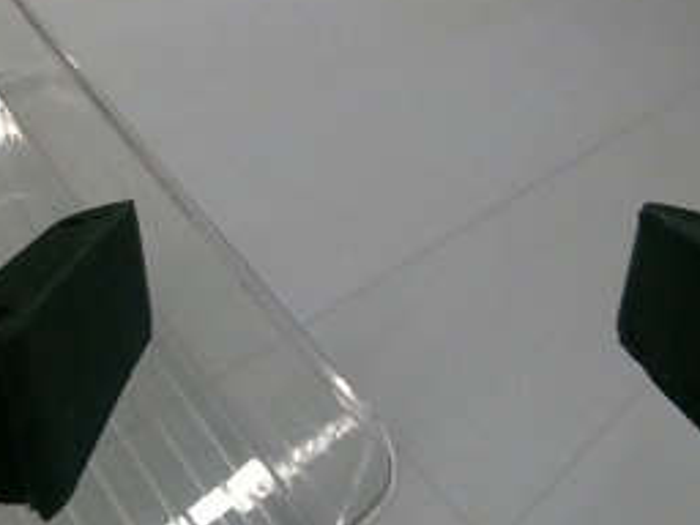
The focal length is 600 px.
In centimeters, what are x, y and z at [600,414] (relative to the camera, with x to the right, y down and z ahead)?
(8.7, 5.3, 20.3)

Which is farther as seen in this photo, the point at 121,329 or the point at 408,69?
the point at 408,69

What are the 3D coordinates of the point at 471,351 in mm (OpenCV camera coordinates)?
(43, 32, 211)

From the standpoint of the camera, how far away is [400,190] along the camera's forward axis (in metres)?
0.26

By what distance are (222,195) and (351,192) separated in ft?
0.18

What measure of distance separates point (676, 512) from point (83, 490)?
0.589 feet

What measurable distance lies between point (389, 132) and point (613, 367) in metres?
0.14

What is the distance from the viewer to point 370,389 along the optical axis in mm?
195

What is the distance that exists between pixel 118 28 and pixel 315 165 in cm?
13.7

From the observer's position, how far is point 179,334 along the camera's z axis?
0.642 ft

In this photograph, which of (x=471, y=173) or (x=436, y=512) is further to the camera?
(x=471, y=173)

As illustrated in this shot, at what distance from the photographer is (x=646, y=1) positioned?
1.413 feet

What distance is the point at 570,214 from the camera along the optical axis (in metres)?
0.27

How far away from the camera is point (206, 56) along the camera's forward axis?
303 mm

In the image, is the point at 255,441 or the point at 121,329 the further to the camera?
the point at 255,441

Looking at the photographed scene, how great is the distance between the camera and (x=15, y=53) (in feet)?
0.92

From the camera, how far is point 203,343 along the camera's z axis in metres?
0.20
